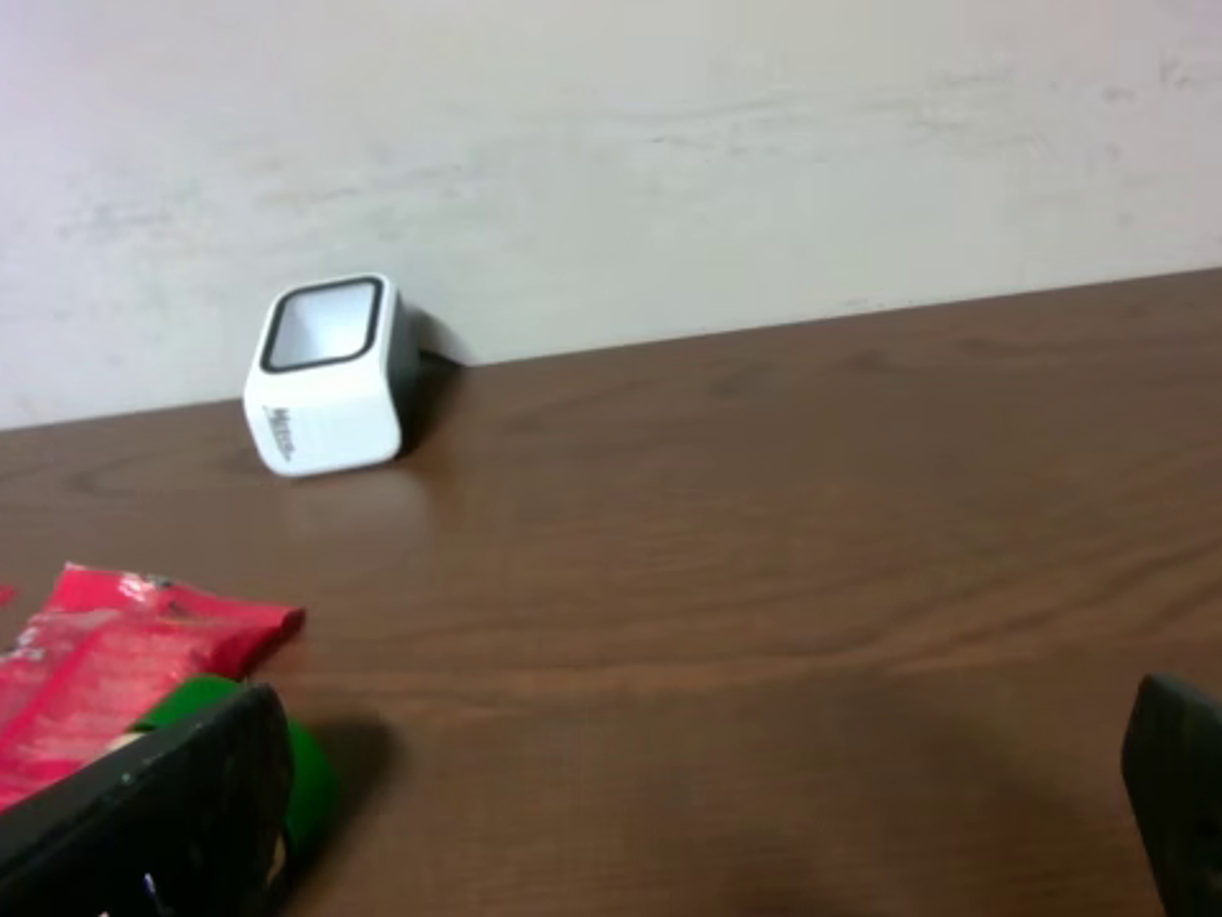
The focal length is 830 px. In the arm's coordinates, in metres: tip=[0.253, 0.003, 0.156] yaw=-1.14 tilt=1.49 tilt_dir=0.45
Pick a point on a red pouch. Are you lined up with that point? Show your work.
Red pouch: at (131, 632)
Spot straight below the gripper: below the image
Gap right in the image ~ -0.263 m
Gap up in the image ~ 0.196 m
Image right, in the arm's axes = (cos(yaw), sin(yaw)) = (cos(-1.14), sin(-1.14)) = (0.418, -0.909)
Image up, in the arm's axes = (-sin(yaw), cos(yaw)) = (0.909, 0.418)
Move = gap right * image right + gap up * image up = -0.263 * (0.418, -0.909) + 0.196 * (0.909, 0.418) = (0.068, 0.321) m
Target = tip + move = (0.253, 0.003) + (0.068, 0.321) = (0.321, 0.324) m
Length of the move = sqrt(0.068**2 + 0.321**2) = 0.328 m
Lined up (within 0.02 m)? 0.328 >= 0.02, so no
